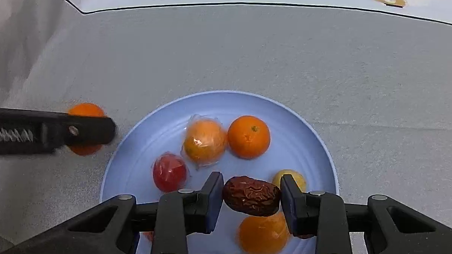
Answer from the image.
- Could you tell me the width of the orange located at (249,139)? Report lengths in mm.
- About 36 mm
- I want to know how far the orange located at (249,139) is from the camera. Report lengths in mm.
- About 236 mm
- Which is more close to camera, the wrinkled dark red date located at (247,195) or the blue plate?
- The wrinkled dark red date
